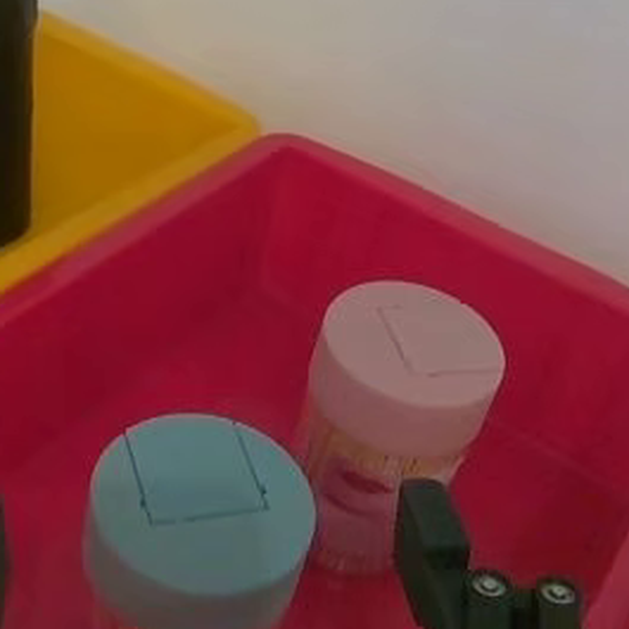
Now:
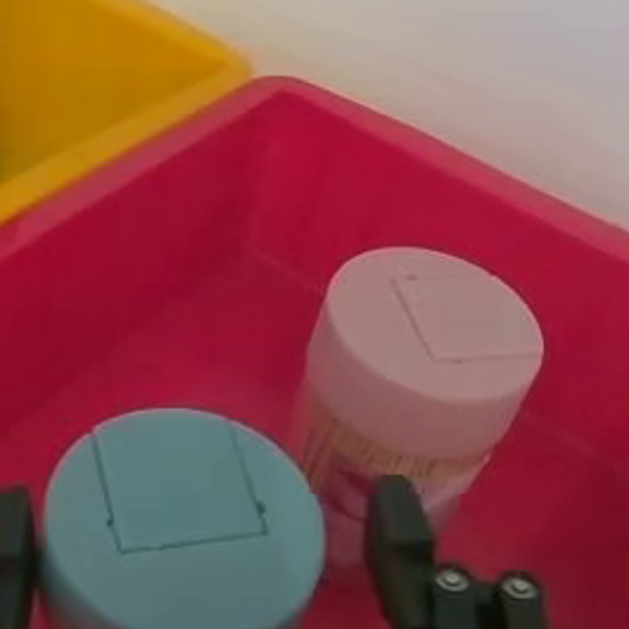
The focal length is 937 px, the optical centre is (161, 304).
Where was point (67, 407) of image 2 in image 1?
[102, 423]
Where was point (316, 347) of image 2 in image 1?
[316, 365]
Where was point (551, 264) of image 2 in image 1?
[521, 294]
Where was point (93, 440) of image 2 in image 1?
[126, 439]
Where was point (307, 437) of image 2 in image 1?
[309, 442]
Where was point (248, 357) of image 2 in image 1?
[259, 379]
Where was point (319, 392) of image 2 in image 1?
[318, 403]
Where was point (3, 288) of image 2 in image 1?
[50, 319]
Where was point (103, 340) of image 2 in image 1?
[132, 365]
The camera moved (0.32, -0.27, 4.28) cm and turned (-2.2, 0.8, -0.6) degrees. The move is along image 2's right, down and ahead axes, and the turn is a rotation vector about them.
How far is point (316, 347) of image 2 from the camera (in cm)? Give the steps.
In image 1: (316, 365)
Lens distortion: small
Corrected for the turn = (316, 365) rotated by (2.2, -0.8, 0.6) degrees = (302, 330)
Parallax in y = 330 - 347 = -17 px
Pixels from centre = 330 - 304 = 26 px
Depth = (focal length * move down - pixels from centre * move ahead) / parallax = (937 * (-0.27) - 26 * 4.28) / (-17) = (-252.99 - 111.28) / (-17) = -364.27 / (-17) = 21.4 cm
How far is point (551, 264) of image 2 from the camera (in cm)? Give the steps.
In image 1: (521, 294)
Lens distortion: small
Corrected for the turn = (521, 294) rotated by (2.2, -0.8, 0.6) degrees = (507, 262)
Parallax in x = 507 - 551 = -44 px
Pixels from centre = 507 - 161 = 346 px
Depth = (focal length * move right - pixels from centre * move ahead) / parallax = (937 * 0.32 - 346 * 4.28) / (-44) = (299.84 - 1480.88) / (-44) = -1181.04 / (-44) = 26.8 cm
